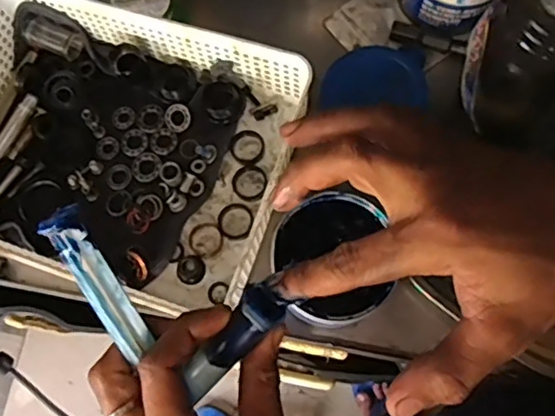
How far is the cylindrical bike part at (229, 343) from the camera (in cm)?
31.9
